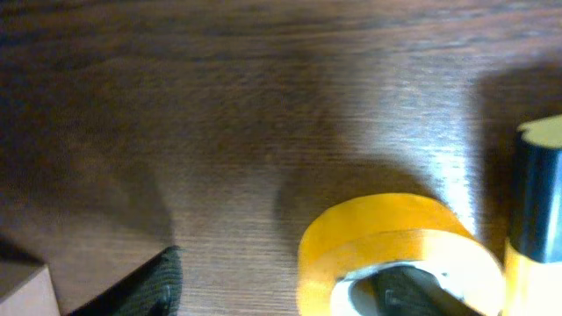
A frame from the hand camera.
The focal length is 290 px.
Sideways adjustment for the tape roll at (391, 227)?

For the tape roll at (391, 227): 2.9 cm to the right.

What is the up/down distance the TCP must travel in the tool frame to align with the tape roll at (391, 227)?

Just 2.5 cm up.

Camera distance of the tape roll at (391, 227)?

Somewhere near 7.2 cm.

